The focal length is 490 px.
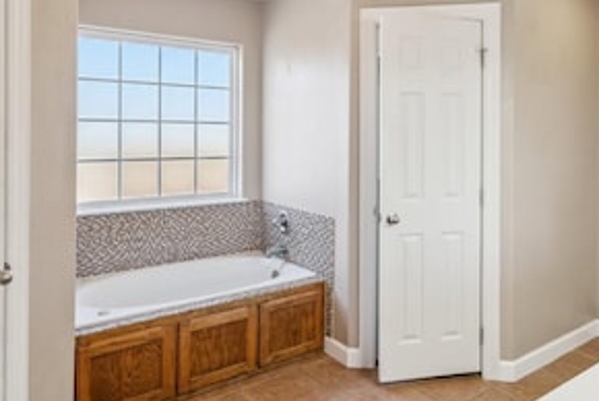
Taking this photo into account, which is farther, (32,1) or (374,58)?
(374,58)

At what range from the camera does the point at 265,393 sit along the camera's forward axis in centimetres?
273

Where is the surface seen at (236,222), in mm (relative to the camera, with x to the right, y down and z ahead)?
(-447, 124, 3716)

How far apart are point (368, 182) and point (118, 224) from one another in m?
1.65

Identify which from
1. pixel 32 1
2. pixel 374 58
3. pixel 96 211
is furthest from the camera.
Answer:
pixel 96 211

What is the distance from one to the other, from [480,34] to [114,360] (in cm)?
251

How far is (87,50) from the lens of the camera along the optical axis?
321 cm

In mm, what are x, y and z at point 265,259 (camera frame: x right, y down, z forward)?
(-223, 382, 3588)

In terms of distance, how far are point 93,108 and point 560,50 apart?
3006 mm

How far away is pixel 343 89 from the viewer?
2824 mm

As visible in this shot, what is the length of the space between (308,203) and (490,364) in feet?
4.68

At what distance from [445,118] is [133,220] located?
209cm

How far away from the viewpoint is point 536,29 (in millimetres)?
2633

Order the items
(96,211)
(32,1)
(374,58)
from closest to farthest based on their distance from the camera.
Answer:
(32,1) → (374,58) → (96,211)

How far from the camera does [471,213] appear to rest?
275cm

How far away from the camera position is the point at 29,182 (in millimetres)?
1747

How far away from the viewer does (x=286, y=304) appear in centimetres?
299

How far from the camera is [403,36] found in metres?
2.59

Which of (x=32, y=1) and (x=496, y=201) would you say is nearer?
(x=32, y=1)

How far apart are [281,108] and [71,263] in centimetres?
189

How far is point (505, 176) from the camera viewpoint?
2696 millimetres

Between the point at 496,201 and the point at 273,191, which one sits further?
the point at 273,191

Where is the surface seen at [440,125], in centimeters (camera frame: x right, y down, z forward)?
(81, -44, 269)
